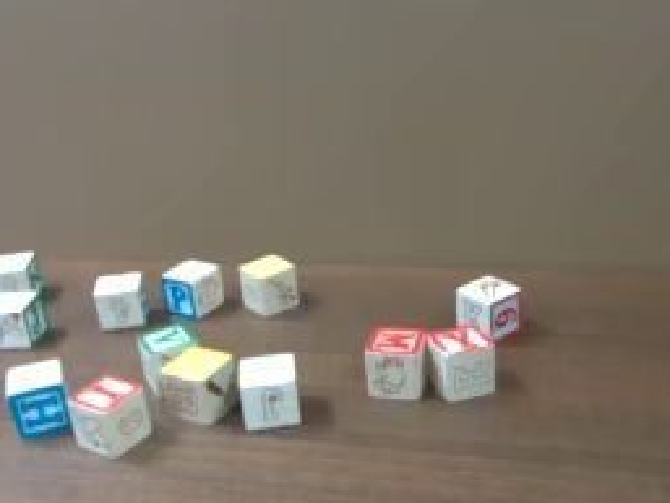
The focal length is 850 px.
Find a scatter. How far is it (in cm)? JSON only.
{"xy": [196, 384], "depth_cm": 45.8}
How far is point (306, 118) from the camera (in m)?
0.62
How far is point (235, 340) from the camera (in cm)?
55.7
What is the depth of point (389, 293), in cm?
60.4
